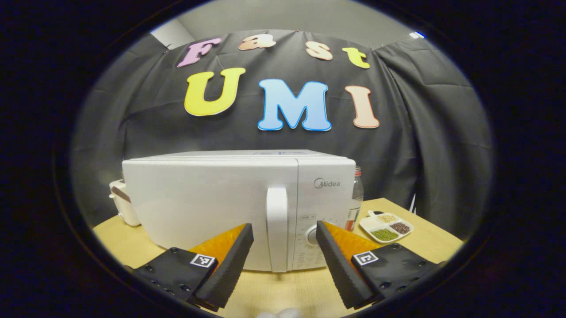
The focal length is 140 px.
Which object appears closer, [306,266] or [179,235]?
[179,235]

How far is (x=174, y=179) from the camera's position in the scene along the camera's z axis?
6.06 inches

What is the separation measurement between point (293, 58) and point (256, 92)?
38.2cm

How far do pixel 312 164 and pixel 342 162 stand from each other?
0.039 meters

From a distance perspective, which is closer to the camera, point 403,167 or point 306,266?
point 306,266

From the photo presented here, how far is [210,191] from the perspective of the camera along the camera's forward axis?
0.521 ft

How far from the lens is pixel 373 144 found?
643 millimetres

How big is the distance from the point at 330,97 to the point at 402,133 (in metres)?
0.537

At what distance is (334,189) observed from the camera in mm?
168

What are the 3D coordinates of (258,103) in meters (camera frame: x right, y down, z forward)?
(-0.115, -0.315, 0.624)

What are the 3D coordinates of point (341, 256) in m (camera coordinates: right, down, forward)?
(0.041, 0.075, 0.070)

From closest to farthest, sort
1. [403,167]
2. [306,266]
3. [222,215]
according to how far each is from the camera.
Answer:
[222,215]
[306,266]
[403,167]

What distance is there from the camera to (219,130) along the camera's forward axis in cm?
60.2

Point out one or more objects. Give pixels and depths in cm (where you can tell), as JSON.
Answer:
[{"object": "microwave oven", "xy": [212, 207], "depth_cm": 16.2}, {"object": "door handle", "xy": [277, 229]}]

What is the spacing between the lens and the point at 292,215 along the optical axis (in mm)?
171

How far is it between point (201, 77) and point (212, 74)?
2.84 inches

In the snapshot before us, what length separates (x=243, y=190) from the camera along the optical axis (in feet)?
0.528

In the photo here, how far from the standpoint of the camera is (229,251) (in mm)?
81
